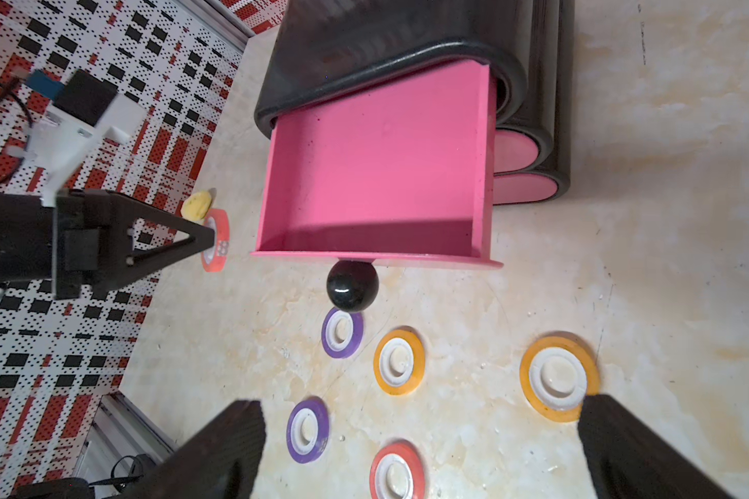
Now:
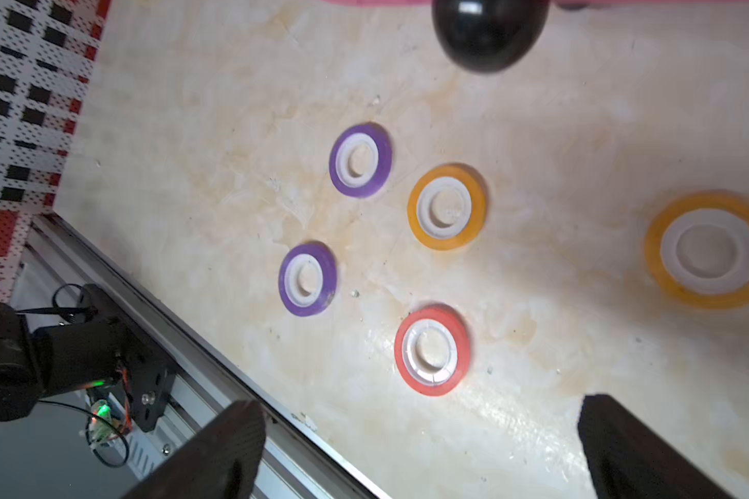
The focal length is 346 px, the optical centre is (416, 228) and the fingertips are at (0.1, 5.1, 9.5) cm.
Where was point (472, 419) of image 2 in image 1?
out of view
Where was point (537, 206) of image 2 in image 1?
[456, 353]
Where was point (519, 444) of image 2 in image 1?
out of view
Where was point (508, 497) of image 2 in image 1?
out of view
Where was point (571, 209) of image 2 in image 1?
[477, 353]
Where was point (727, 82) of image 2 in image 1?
[551, 259]
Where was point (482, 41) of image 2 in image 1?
[350, 301]
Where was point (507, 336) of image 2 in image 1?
[448, 461]
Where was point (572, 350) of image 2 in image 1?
[492, 467]
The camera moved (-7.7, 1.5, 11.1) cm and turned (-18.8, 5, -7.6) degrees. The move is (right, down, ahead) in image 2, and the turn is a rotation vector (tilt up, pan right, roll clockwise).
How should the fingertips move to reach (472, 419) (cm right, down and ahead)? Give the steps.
In image 1: out of view, so can't triangulate
Estimated depth ≈ 22.7 cm
Right of the camera ≈ 3.7 cm
Down from the camera ≈ 11.7 cm
From the fingertips = (right, down, depth) - fingertips = (3.7, 11.7, 22.7) - (0.1, 5.1, 9.5) = (3.6, 6.6, 13.2) cm
Is that point where the fingertips would close? no
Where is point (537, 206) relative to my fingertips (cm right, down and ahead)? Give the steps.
In image 1: (456, 353)
Lens distortion: small
Corrected for the turn = (456, 353) rotated by (18.8, -5, 7.6) degrees = (415, 236)
Disparity in x = 415 - 537 = -122 px
Pixels from centre = 415 - 416 = -1 px
Depth = (focal length * move right - pixels from centre * move ahead) / disparity = (346 * (-7.7) - (-1) * 11.1) / (-122) = (-2664.2 - (-11.1)) / (-122) = -2653.1 / (-122) = 21.7 cm
Right of the camera ≈ 7.6 cm
Down from the camera ≈ -1.2 cm
From the fingertips = (right, down, depth) - fingertips = (7.6, -1.2, 21.7) - (0.1, 5.1, 9.5) = (7.5, -6.3, 12.2) cm
Is that point where the fingertips would close? no
